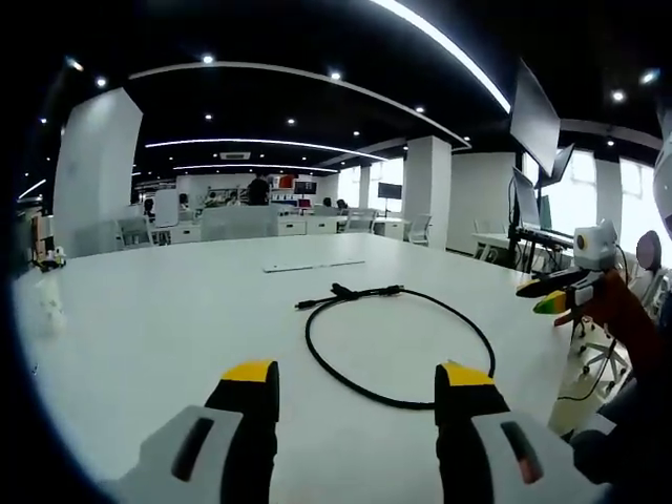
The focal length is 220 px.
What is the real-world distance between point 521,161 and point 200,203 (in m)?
6.917

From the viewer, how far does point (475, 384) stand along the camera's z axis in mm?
74

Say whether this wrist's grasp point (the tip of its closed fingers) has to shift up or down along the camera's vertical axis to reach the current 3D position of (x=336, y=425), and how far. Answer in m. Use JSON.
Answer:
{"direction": "down", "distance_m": 0.081}

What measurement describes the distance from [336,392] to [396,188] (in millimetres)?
4966

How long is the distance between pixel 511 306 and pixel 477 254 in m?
2.234

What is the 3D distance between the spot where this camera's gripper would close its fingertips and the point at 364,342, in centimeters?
14.7

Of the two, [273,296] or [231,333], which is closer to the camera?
[231,333]

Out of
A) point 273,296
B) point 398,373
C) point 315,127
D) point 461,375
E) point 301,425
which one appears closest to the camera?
point 461,375

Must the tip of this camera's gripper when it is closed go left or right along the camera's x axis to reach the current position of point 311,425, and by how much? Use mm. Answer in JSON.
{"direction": "left", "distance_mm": 29}

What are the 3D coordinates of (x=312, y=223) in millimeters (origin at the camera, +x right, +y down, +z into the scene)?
(-478, -425, 2612)

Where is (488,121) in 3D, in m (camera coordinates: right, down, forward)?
(2.465, -2.475, 2.851)

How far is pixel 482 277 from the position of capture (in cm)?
54.3

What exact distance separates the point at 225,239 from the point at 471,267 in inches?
45.26

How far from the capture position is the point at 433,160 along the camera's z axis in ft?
13.152

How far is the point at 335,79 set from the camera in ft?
7.041

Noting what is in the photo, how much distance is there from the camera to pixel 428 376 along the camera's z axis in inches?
7.72

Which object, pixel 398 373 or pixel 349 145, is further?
pixel 349 145

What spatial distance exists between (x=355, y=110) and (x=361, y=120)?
0.451 metres

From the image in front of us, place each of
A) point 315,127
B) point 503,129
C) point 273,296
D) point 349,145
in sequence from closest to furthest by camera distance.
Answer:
point 273,296 → point 503,129 → point 315,127 → point 349,145

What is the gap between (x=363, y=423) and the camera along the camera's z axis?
14.1 cm

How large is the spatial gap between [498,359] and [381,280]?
32.3 cm

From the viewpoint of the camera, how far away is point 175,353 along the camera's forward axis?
0.181m

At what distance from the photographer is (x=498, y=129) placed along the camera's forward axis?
9.947ft

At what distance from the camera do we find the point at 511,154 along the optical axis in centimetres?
352.2

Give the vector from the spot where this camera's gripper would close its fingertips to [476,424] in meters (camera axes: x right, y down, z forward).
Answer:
(0.042, 0.003, -0.077)

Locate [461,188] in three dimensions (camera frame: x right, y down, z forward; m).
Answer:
(2.683, -1.717, 4.770)

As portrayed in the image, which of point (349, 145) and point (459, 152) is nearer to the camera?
point (459, 152)
